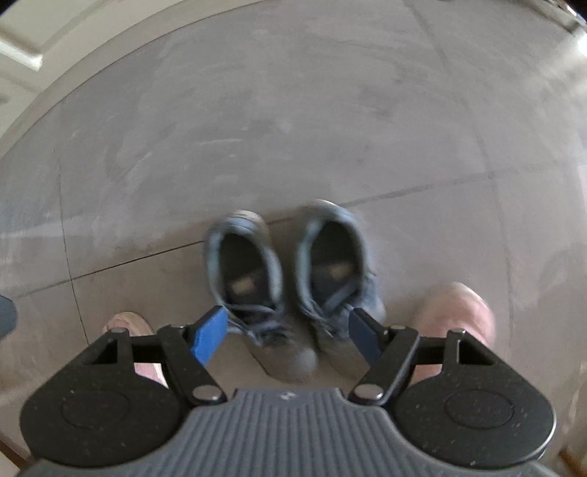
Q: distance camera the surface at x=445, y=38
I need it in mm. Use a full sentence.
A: The surface at x=445, y=38 appears at a camera distance of 357 mm.
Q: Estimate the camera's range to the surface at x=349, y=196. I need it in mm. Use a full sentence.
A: The surface at x=349, y=196 sits 390 mm from the camera.
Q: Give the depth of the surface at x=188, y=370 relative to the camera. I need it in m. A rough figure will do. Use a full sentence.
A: The surface at x=188, y=370 is at a depth of 0.07 m.
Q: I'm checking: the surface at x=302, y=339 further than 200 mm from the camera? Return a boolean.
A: true
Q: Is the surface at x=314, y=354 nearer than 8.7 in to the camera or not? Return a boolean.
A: false
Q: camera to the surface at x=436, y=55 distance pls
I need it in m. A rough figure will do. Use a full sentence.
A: The surface at x=436, y=55 is at a depth of 0.36 m.
